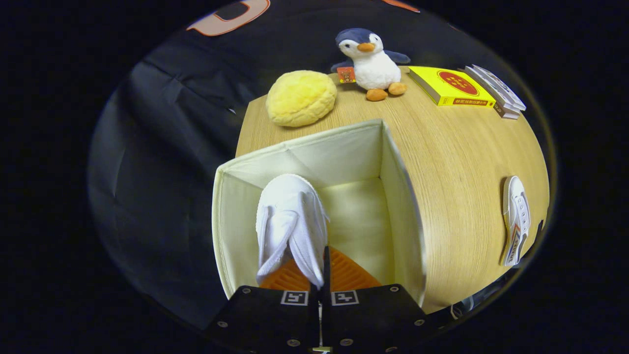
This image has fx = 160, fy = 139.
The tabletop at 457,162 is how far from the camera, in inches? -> roughly 9.2 in
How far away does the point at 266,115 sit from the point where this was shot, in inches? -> roughly 17.2 in
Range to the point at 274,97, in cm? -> roughly 28.4 cm
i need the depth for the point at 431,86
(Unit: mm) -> roughly 250 mm
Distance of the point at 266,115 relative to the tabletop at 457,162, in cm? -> roughly 52.1 cm
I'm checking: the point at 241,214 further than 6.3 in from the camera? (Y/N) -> Y
